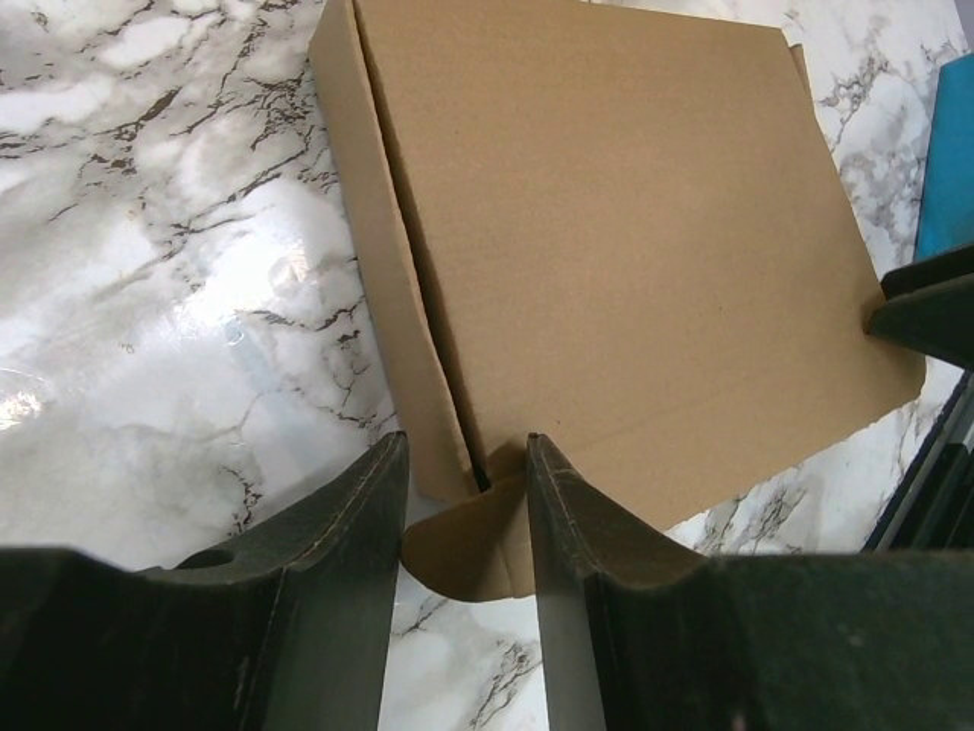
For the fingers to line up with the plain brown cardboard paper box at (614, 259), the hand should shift 1.6in to the right.
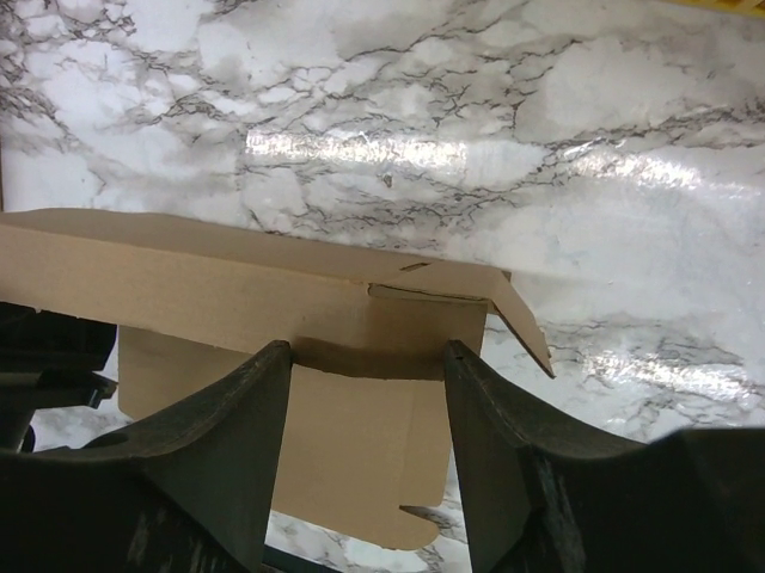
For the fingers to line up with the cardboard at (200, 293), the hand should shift 2.2in to the left.
